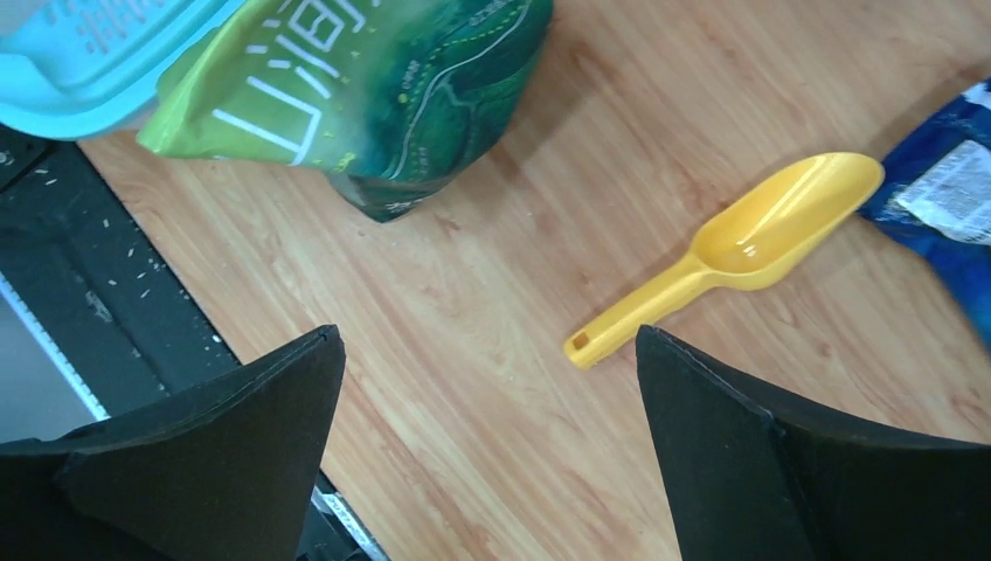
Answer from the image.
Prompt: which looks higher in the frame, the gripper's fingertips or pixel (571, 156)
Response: Pixel (571, 156) is higher in the frame.

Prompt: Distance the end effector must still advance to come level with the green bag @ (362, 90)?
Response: Roughly 0.139 m.

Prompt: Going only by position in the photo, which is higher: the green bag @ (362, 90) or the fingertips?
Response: The green bag @ (362, 90) is higher in the photo.

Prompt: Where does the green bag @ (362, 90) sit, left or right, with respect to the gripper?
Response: Should be left.

